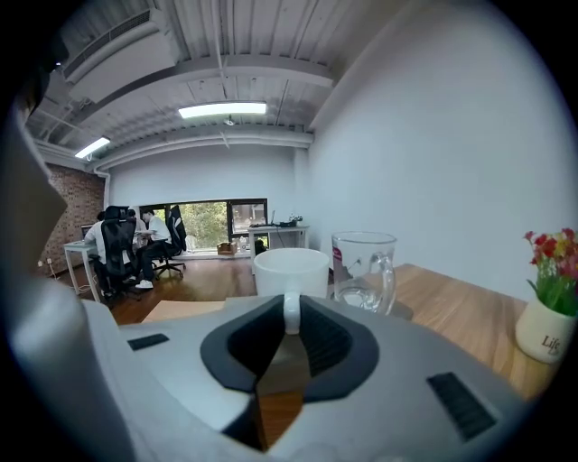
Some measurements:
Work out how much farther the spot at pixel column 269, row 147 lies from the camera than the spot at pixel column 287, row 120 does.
around 0.57 m
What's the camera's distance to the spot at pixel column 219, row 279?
around 2.02 m
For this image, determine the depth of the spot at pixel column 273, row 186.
around 3.35 m
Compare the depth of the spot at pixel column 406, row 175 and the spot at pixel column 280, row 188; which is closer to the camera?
the spot at pixel column 406, row 175
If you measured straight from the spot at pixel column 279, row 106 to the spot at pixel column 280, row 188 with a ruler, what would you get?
around 1.84 m
